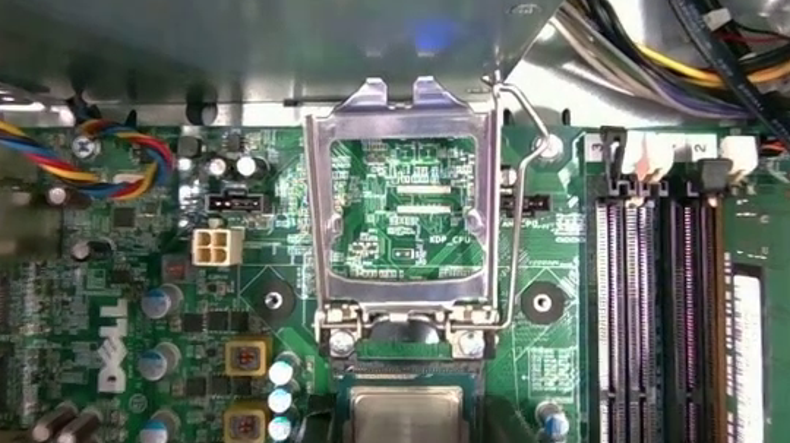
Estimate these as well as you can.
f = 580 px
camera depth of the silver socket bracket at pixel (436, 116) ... 14.0 cm
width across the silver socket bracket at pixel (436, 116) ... 4.7 cm
